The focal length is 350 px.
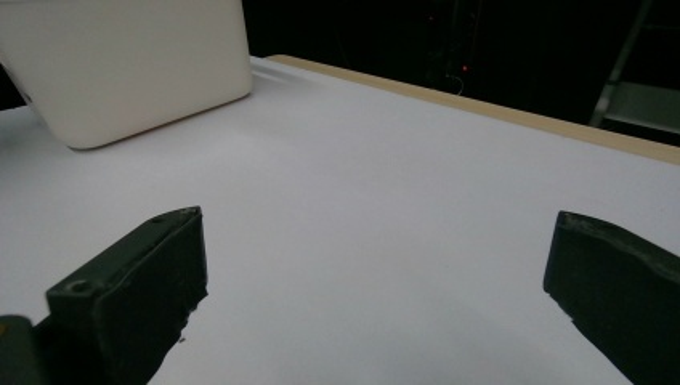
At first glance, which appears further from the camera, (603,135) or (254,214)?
(603,135)

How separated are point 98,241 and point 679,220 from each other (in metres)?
0.431

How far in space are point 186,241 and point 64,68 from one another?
357 millimetres

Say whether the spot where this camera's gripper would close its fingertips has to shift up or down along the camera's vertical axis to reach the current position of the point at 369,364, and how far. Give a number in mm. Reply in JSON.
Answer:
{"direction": "down", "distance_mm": 82}

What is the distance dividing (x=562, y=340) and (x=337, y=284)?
12.7 cm

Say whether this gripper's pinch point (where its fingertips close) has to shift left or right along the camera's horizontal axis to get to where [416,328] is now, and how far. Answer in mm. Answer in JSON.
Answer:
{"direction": "right", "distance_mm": 34}

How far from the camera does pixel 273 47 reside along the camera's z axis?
4.368ft

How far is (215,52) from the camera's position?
42.4cm

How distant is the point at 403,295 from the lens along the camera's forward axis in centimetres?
21.1

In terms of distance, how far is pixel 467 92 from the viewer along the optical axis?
5.909 feet

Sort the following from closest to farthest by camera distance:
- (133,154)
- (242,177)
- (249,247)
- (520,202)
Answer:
(249,247)
(520,202)
(242,177)
(133,154)

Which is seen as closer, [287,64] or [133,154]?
[133,154]

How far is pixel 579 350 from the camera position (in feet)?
0.587

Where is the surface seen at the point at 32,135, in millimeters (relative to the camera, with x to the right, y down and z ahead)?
(-376, -70, 424)

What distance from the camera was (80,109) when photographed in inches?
13.82

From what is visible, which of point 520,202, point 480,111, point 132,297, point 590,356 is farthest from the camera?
point 480,111

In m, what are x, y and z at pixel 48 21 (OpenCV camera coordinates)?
(-0.253, -0.149, 0.303)

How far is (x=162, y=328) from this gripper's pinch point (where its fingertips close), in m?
0.065

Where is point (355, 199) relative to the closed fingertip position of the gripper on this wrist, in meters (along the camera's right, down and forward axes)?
(0.004, 0.000, 0.180)

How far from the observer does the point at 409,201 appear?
0.943 feet

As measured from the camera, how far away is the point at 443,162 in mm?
335

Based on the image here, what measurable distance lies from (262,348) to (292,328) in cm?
2.0

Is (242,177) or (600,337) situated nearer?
(600,337)

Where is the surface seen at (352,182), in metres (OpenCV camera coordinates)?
(0.011, -0.009, 0.314)

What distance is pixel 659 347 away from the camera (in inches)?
2.54

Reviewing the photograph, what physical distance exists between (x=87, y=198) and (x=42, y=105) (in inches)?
4.48

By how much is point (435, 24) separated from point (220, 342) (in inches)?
66.76
